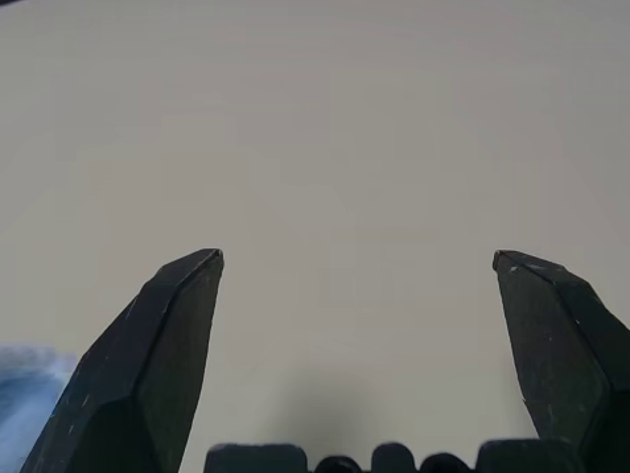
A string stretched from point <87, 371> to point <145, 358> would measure 0.9 centimetres.
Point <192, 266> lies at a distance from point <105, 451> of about 4.2 centimetres.
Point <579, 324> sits 8.9 centimetres from the camera.
